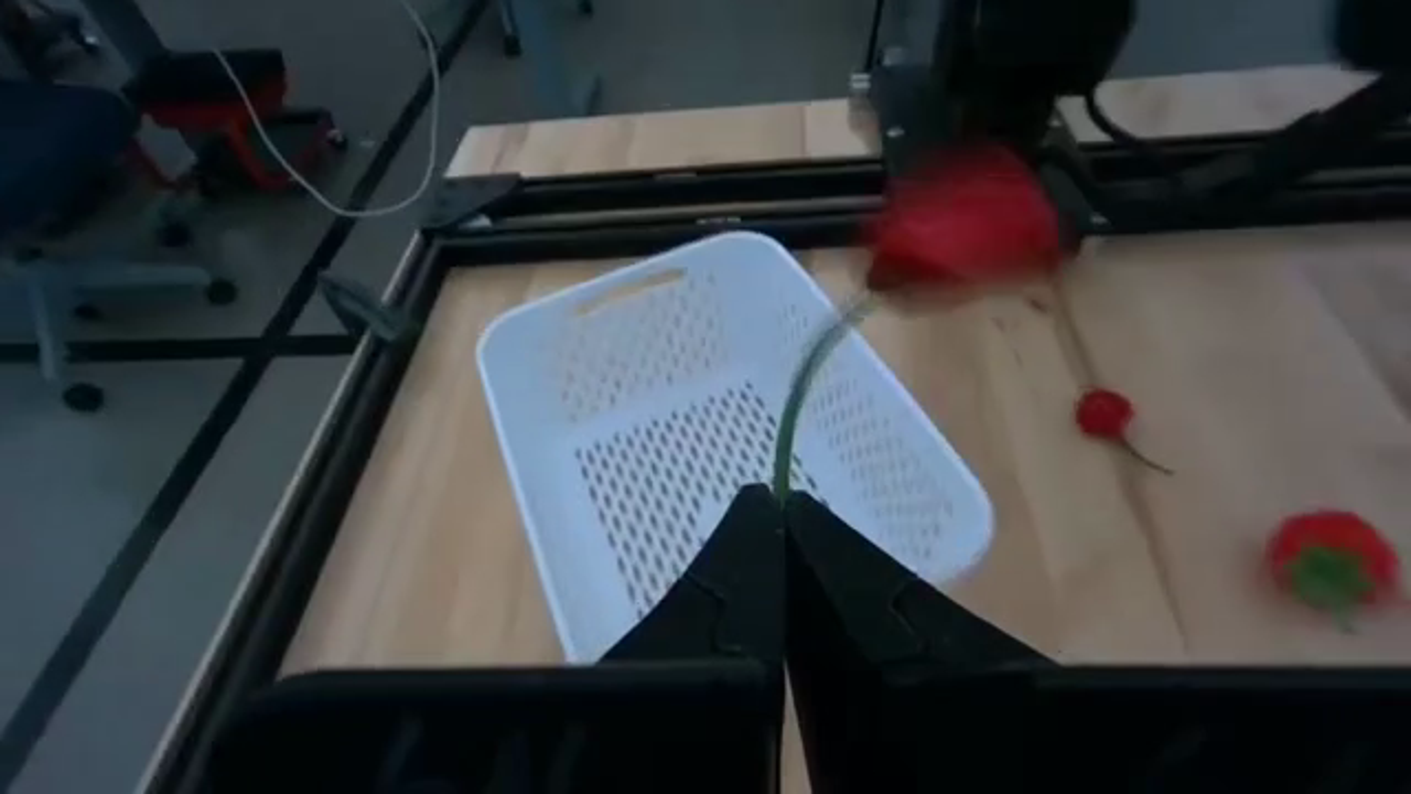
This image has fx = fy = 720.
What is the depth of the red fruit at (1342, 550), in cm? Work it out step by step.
Actual size: about 3.8 cm
Edges: (1309, 602), (1363, 519)
Size in the image = sqrt((1363 - 1309)^2 + (602 - 519)^2) = 99 px
Depth = focal length * actual size / size in the image = 720 * 3.8 / 99 = 27.6 cm
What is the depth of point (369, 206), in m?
2.070
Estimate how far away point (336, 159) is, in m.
2.255
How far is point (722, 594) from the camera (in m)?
0.071
